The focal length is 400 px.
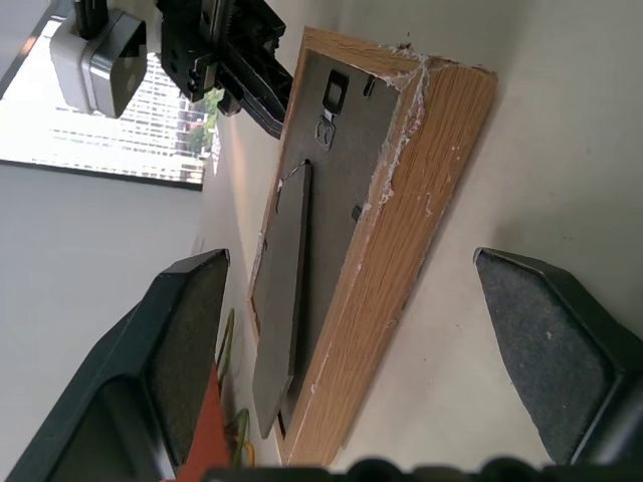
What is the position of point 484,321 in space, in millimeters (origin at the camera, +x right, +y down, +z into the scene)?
(43, 21, 104)

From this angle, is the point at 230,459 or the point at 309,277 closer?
the point at 309,277

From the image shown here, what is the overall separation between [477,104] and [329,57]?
75 mm

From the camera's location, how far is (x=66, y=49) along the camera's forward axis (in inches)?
6.49

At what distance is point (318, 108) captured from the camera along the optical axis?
6.63 inches

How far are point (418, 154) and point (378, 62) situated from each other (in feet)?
0.096

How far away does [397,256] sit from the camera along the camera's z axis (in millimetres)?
119

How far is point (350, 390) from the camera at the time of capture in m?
0.147

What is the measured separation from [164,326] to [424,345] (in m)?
0.085

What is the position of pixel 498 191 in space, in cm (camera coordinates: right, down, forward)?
(4.6, -1.3, 10.2)

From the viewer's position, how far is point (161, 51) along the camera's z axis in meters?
0.204

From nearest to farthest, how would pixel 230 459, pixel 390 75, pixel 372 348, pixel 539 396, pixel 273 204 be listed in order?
pixel 539 396 → pixel 390 75 → pixel 372 348 → pixel 273 204 → pixel 230 459

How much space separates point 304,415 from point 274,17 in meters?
0.200

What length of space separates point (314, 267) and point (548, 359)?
3.74 inches

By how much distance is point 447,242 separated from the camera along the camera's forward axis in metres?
0.118

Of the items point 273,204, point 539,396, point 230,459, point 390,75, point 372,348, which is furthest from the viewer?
point 230,459

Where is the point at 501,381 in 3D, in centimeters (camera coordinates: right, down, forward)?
(4.5, 3.4, 9.8)

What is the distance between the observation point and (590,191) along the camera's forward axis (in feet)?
0.263

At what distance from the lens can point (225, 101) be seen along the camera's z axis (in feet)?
0.746

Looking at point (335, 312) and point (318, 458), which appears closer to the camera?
point (335, 312)

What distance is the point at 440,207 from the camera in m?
0.114

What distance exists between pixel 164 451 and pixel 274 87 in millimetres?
179
